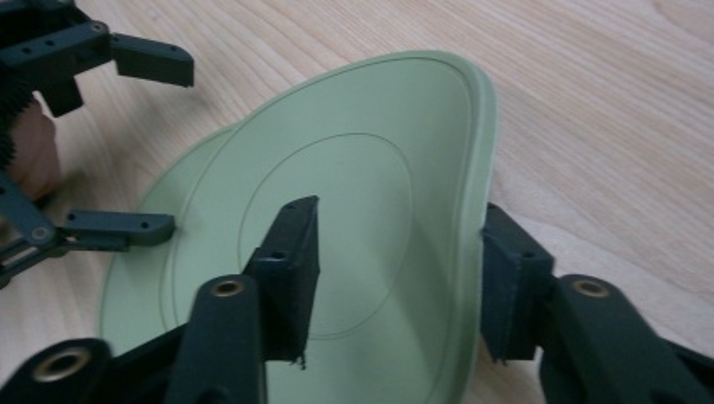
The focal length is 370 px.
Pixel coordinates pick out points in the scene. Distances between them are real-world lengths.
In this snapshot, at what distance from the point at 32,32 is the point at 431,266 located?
0.217 meters

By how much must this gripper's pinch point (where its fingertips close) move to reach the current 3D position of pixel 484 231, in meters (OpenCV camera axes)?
(0.021, 0.000, -0.026)

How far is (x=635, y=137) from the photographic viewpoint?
138 millimetres

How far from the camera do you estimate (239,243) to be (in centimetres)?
16.2

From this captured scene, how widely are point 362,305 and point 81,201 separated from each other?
209 mm

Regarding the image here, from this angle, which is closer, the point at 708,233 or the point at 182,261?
the point at 708,233

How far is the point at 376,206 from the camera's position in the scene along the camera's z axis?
0.445 ft

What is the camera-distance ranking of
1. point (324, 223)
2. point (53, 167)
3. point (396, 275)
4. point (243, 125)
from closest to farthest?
point (396, 275)
point (324, 223)
point (243, 125)
point (53, 167)

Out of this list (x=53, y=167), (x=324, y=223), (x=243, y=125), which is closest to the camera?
(x=324, y=223)

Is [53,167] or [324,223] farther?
[53,167]

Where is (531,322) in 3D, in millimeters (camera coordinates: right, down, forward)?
(35, 24, 73)

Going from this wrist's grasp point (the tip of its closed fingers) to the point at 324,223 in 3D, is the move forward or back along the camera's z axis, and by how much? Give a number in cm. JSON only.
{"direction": "forward", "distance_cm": 3.6}

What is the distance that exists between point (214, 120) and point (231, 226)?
0.081m

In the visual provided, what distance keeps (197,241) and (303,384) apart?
0.088 m

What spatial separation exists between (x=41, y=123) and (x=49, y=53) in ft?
0.143

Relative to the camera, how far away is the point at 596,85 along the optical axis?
150 millimetres

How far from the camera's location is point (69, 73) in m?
0.180

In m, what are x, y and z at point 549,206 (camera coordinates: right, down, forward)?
(0.074, 0.002, 0.139)

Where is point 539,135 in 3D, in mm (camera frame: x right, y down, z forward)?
(76, -27, 150)

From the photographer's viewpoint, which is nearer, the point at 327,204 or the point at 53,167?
the point at 327,204

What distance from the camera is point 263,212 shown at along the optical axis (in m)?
0.164

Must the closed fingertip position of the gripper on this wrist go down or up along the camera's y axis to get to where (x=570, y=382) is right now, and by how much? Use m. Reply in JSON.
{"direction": "down", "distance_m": 0.023}

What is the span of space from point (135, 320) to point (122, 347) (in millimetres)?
13

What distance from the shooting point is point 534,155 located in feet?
0.485

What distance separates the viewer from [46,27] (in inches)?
7.08

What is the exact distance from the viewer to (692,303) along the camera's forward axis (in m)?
0.115

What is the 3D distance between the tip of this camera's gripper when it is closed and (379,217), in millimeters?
20
